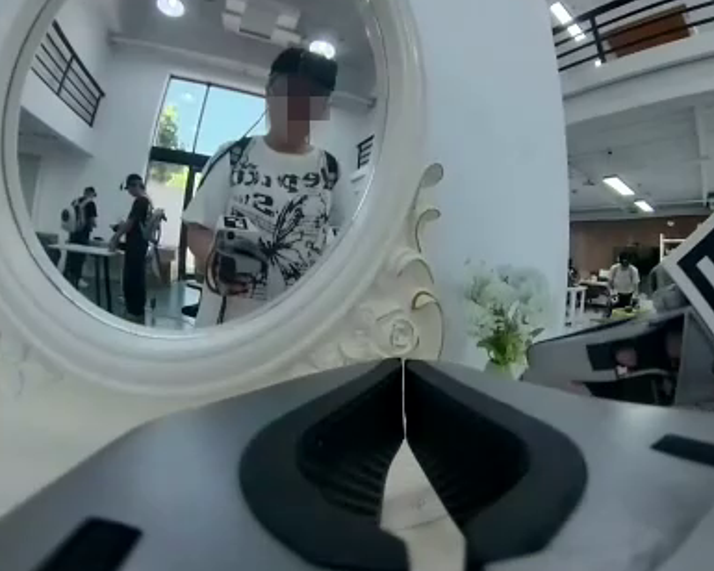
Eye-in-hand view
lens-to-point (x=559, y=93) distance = 62 centimeters
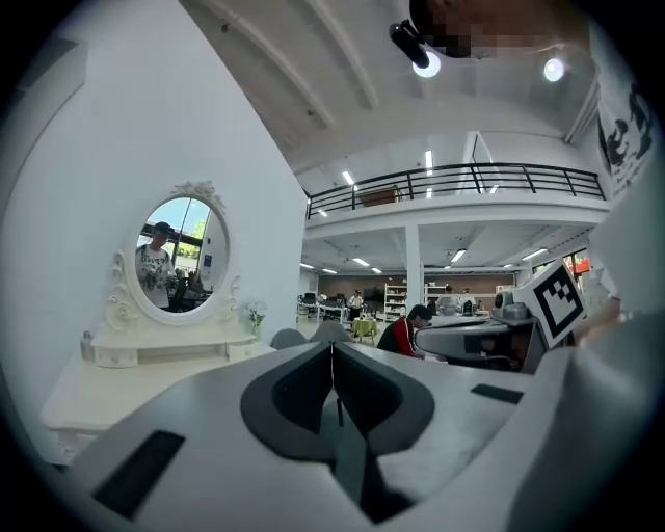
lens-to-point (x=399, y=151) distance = 362 centimeters
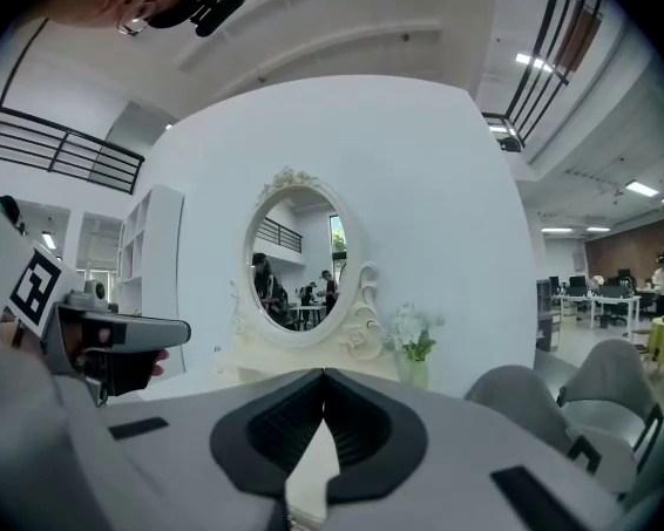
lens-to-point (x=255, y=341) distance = 67 centimeters
